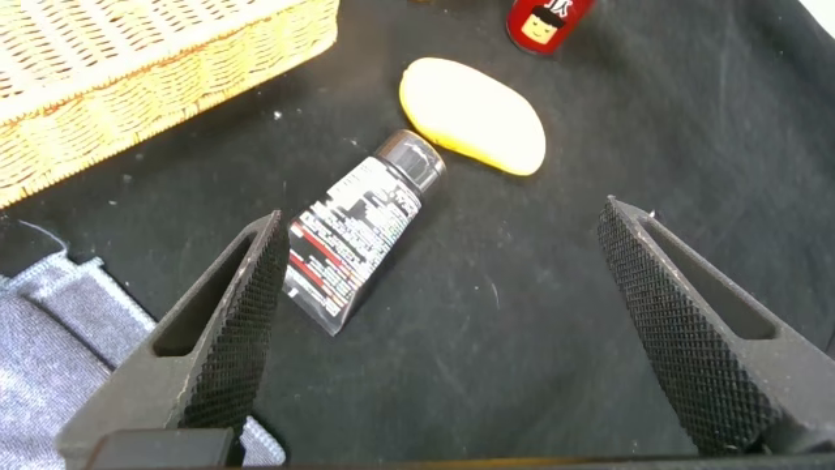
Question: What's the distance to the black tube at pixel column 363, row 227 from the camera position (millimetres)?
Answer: 262 millimetres

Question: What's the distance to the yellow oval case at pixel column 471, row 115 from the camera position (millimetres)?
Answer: 300 millimetres

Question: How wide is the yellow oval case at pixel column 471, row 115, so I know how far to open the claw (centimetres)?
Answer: 6 centimetres

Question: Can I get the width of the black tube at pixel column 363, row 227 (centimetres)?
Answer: 5 centimetres

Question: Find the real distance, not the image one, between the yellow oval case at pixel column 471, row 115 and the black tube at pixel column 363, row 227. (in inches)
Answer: 5 inches

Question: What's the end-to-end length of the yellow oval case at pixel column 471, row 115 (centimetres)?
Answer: 12 centimetres

